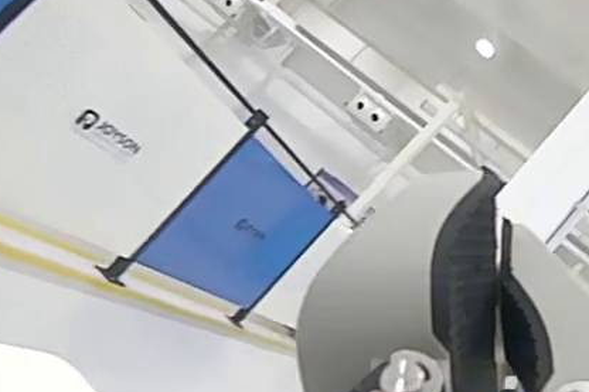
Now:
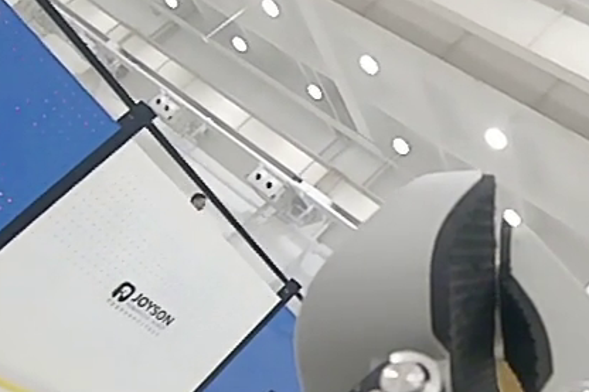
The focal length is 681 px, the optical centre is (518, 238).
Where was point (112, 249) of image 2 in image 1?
[71, 75]
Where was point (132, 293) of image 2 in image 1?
[96, 121]
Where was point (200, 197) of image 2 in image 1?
[157, 19]
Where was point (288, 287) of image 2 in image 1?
[255, 118]
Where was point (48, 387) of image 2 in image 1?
[20, 212]
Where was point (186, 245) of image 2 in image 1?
[146, 70]
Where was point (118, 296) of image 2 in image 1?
[82, 123]
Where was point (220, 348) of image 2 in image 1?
[189, 176]
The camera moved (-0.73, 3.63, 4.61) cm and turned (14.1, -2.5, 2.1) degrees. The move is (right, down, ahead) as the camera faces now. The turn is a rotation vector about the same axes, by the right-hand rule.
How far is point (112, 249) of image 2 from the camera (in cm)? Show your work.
In image 1: (71, 75)
Lens distortion: too large to triangulate
Depth ≈ 262.7 cm
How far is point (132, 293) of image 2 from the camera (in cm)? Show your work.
In image 1: (96, 121)
Lens distortion: too large to triangulate
Depth ≈ 281.9 cm
